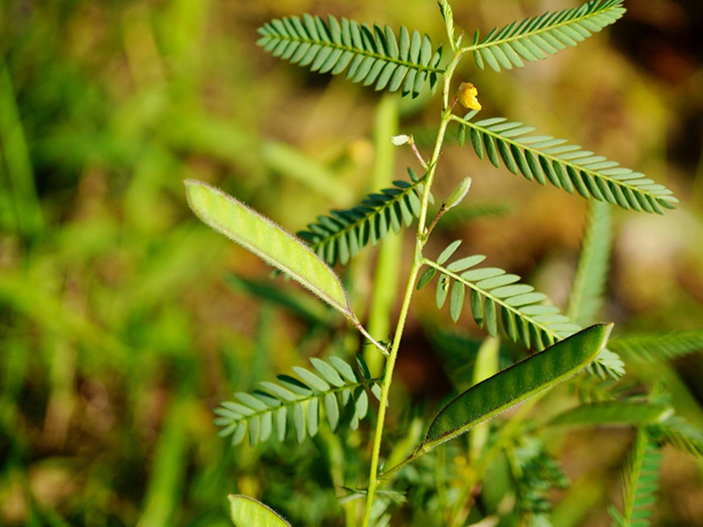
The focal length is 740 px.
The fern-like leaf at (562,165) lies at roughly 12.8 centimeters from the camera.
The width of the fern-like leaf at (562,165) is 0.8 centimeters.
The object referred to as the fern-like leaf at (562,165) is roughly 4.1 centimeters long.
